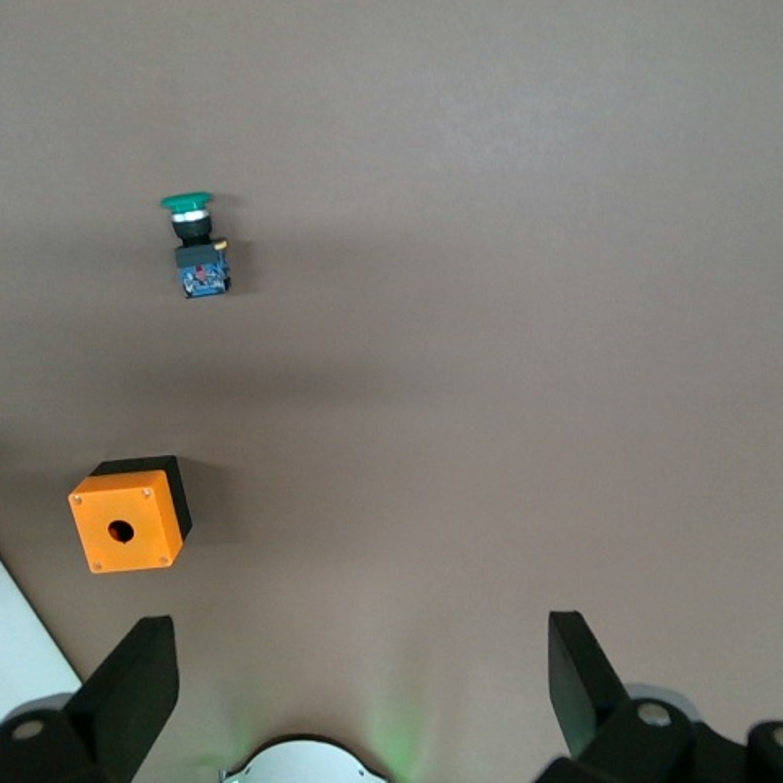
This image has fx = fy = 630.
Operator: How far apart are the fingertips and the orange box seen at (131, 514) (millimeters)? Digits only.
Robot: 421
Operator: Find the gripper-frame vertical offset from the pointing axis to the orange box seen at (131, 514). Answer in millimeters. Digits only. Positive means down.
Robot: 82
